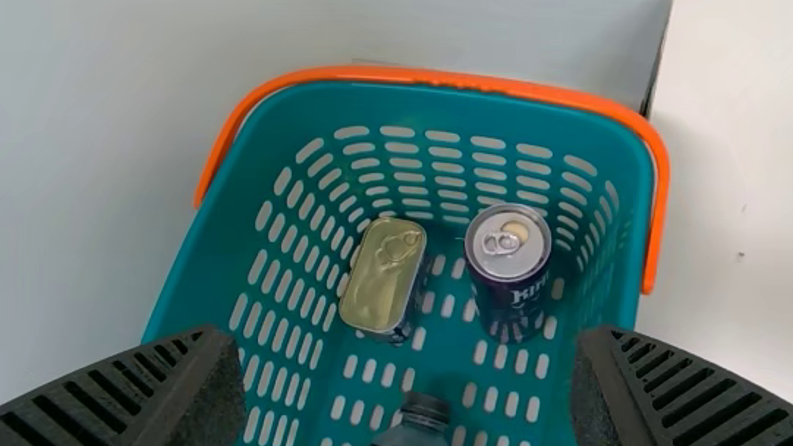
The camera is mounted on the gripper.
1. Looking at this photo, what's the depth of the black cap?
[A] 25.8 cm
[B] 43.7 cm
B
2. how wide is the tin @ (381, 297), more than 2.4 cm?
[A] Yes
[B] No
A
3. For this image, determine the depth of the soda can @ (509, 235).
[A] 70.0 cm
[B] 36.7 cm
B
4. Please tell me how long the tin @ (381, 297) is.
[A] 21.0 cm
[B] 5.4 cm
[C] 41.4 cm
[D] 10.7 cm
D
